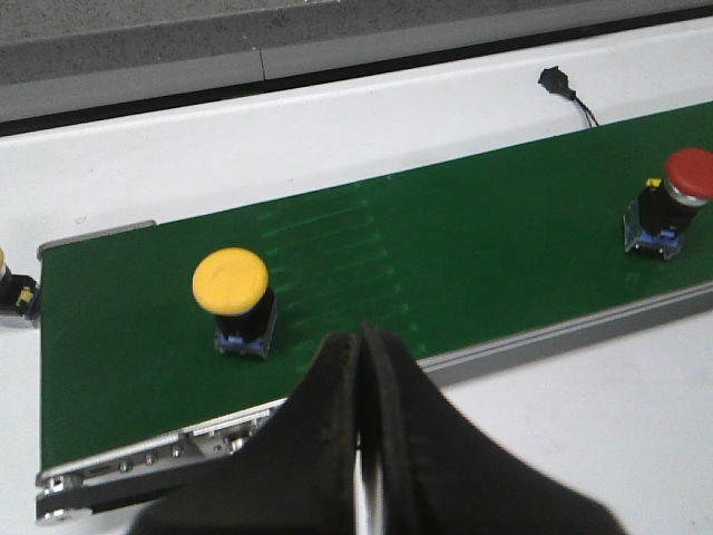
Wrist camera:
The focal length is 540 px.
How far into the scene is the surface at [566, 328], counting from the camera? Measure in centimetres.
35.8 centimetres.
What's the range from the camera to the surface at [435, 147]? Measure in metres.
0.515 metres.
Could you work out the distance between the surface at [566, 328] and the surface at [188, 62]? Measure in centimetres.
39.3 centimetres.
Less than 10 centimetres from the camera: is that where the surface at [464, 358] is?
No.
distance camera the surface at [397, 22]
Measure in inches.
20.5 inches.
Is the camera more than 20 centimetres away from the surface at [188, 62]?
Yes.
